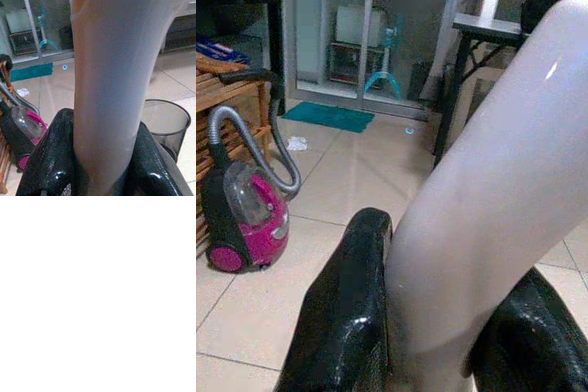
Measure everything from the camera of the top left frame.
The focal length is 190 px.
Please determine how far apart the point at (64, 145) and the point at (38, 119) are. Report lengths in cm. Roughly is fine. 84 cm
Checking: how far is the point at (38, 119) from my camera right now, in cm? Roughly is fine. 85 cm
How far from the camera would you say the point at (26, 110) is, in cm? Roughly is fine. 84 cm
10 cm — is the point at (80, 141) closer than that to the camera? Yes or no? Yes
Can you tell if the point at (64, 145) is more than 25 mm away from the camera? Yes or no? Yes
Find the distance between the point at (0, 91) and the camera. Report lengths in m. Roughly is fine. 0.86 m
